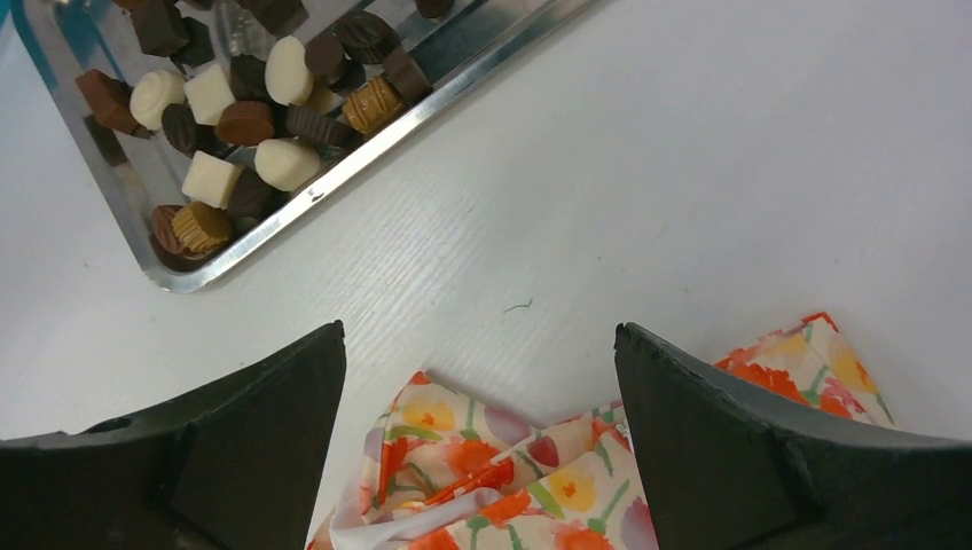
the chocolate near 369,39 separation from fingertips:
7.8 in
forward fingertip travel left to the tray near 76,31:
10.1 in
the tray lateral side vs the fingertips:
left
